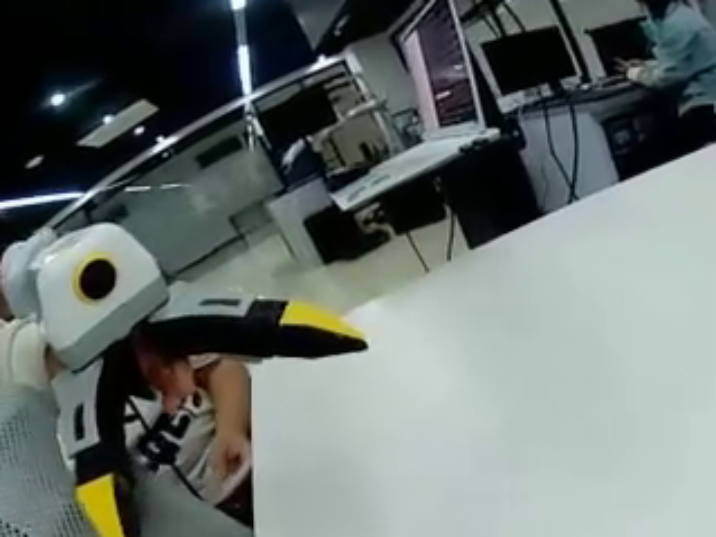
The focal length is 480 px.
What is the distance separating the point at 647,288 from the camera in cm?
33.6

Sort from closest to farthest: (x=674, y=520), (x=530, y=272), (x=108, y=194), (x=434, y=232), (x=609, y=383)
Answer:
1. (x=674, y=520)
2. (x=609, y=383)
3. (x=530, y=272)
4. (x=434, y=232)
5. (x=108, y=194)

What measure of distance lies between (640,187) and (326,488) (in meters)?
0.56

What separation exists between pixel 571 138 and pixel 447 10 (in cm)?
153.2

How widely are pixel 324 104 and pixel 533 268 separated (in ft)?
11.43

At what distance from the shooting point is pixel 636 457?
198mm

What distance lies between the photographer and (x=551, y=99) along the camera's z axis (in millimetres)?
2157

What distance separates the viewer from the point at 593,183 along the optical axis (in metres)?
1.93

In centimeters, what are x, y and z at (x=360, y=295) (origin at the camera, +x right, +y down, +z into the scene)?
(1.4, 16.7, 295.4)

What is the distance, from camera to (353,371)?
42.4cm

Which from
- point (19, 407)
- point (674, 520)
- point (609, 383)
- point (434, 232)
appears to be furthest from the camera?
point (434, 232)

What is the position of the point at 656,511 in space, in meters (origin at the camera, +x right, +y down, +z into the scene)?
(0.138, 0.099, 0.163)

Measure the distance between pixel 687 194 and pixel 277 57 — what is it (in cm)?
508.0

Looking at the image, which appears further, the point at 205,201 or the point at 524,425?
the point at 205,201

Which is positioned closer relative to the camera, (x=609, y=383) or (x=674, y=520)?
(x=674, y=520)

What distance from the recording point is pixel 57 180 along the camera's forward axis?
454.8 centimetres

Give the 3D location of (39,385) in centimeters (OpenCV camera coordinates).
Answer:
(-21.3, 6.5, 25.9)

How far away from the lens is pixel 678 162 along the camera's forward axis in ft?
1.99

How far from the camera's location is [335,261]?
12.547 ft

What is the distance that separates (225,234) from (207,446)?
453.6 cm

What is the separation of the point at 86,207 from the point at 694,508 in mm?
5834

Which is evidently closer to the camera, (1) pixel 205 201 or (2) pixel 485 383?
(2) pixel 485 383

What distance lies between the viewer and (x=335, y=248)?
3.82m
